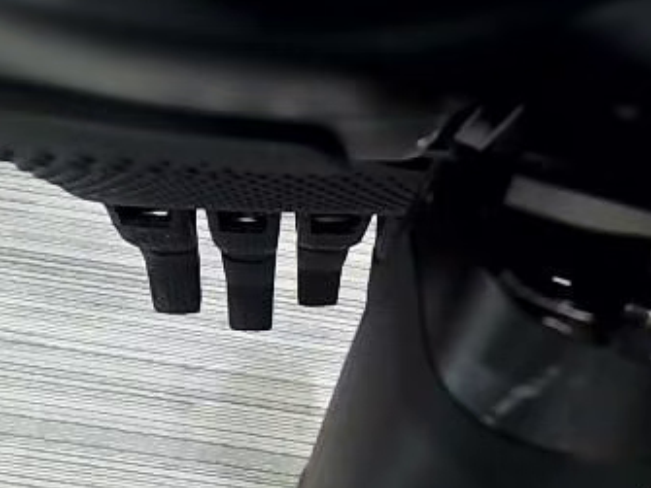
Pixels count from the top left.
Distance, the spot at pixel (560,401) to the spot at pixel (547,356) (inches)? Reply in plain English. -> Measured in 3D, the distance from the spot at pixel (560,401) to the spot at pixel (547,356) is 0.2 inches.
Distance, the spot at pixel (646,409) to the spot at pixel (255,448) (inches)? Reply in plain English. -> Measured in 3D, the distance from the spot at pixel (646,409) to the spot at pixel (255,448) is 21.8 inches.
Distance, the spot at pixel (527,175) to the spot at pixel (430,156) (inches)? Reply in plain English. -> Measured in 3D, the distance from the spot at pixel (527,175) to the spot at pixel (430,156) is 0.5 inches.
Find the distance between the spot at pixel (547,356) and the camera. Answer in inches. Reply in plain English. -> Relative to the camera, the spot at pixel (547,356) sits at a depth of 2.4 inches.
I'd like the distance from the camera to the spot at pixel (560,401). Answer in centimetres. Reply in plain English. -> Seen from the camera, the spot at pixel (560,401) lies at a depth of 6.3 centimetres.
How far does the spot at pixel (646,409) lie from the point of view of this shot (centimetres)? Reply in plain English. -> From the viewpoint of this photo, the spot at pixel (646,409) is 6.3 centimetres away.
